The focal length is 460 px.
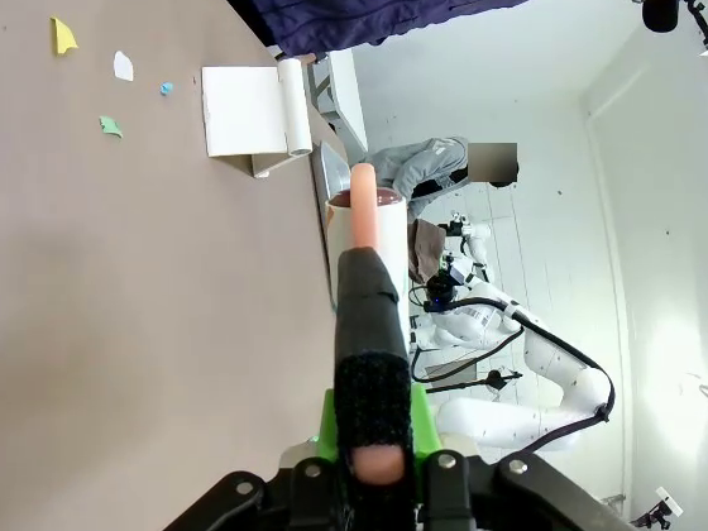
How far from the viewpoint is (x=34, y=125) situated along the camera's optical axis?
0.216m

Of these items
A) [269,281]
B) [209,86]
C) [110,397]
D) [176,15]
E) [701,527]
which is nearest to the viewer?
[110,397]

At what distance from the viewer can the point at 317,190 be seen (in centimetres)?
88.8

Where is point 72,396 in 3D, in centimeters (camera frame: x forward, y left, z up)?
(22.0, 16.2, -7.1)

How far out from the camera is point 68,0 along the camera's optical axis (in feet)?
0.780

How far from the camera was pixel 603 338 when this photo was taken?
3829mm

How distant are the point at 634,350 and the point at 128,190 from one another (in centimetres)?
429.5

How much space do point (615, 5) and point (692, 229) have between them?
1758mm

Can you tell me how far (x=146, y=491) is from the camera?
0.259 metres

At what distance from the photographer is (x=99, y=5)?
0.898ft

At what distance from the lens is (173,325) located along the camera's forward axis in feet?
1.123

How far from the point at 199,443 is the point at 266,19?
2.289 feet

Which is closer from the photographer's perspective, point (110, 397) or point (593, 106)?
point (110, 397)

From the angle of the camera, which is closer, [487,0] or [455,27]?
[487,0]

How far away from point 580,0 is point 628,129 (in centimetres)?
117.0

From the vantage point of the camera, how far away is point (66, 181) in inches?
9.57

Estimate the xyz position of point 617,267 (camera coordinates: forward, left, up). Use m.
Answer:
(3.790, -2.459, 0.016)

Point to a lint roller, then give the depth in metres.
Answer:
(367, 224), 0.160 metres
